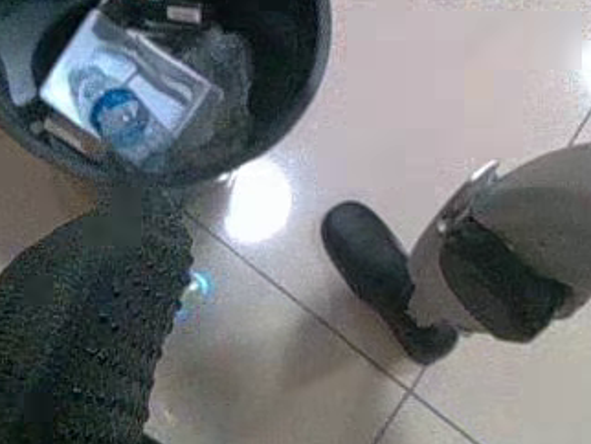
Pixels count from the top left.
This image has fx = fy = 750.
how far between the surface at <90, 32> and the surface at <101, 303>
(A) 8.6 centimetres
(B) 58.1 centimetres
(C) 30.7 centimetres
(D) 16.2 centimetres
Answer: B
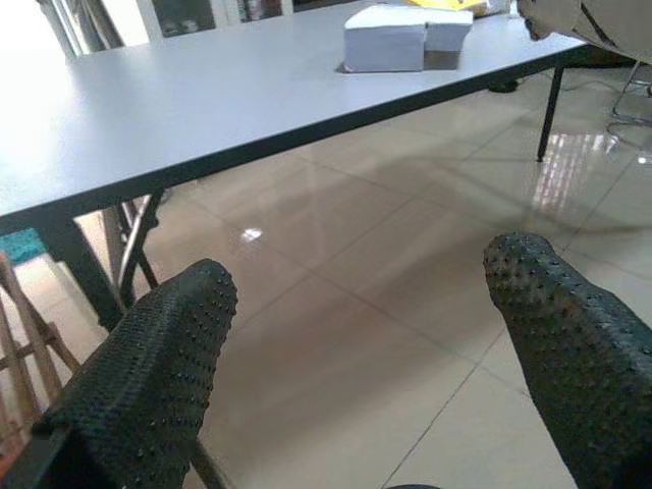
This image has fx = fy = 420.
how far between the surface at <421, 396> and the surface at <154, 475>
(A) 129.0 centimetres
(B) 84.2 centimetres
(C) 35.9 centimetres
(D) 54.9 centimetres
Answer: B
